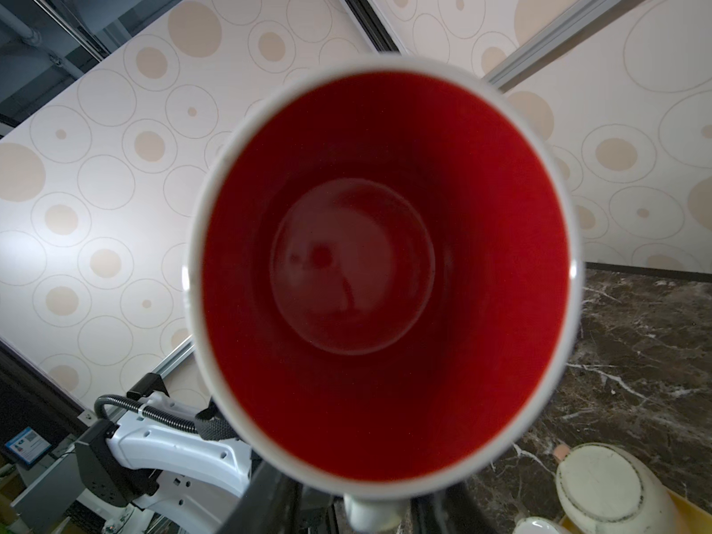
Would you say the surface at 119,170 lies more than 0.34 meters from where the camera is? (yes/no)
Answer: yes
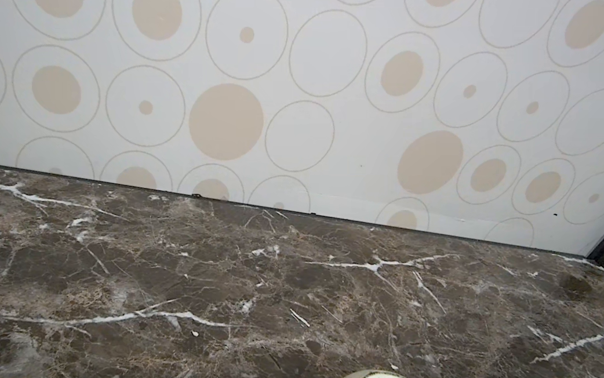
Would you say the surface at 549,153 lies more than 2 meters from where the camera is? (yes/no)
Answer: no
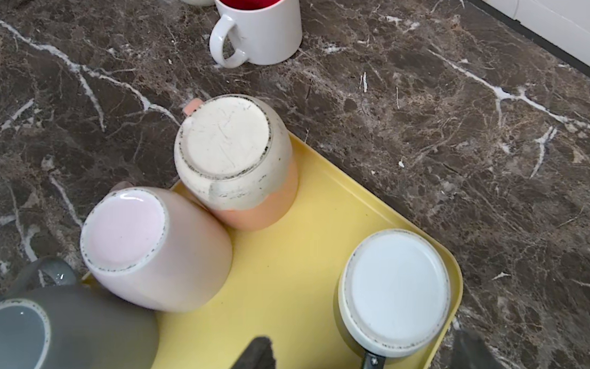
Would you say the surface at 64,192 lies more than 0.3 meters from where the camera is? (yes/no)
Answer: yes
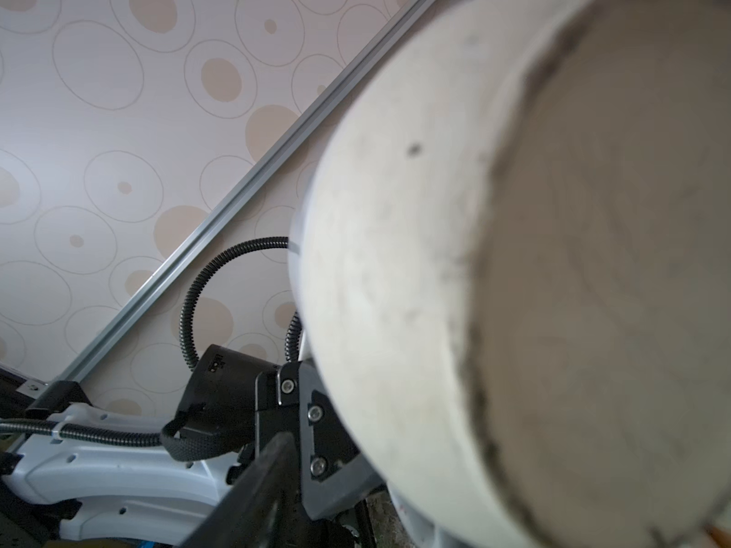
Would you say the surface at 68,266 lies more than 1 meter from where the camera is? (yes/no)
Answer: no
